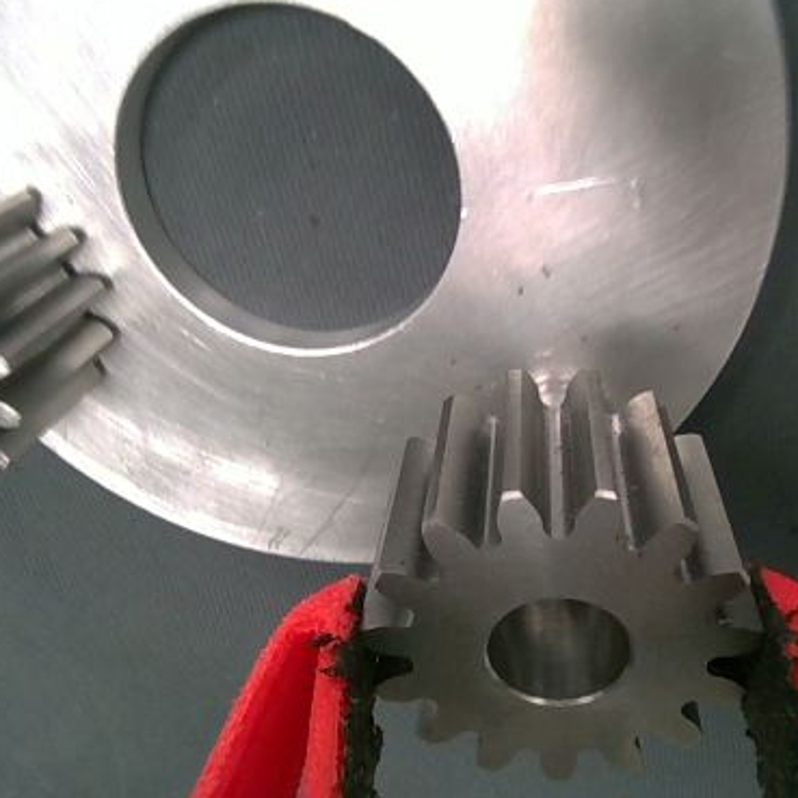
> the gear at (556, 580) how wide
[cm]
3.9 cm.
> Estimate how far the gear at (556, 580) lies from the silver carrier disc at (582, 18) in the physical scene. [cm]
6.8 cm.
